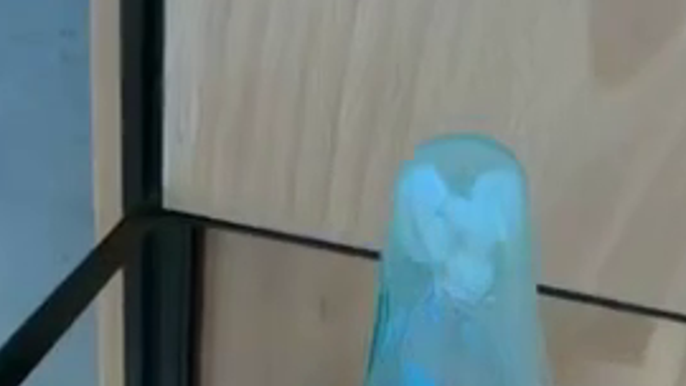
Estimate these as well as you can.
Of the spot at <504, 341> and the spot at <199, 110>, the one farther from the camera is the spot at <199, 110>.
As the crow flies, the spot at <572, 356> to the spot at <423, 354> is 0.179 m.
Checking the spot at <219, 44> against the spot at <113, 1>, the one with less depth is the spot at <219, 44>.
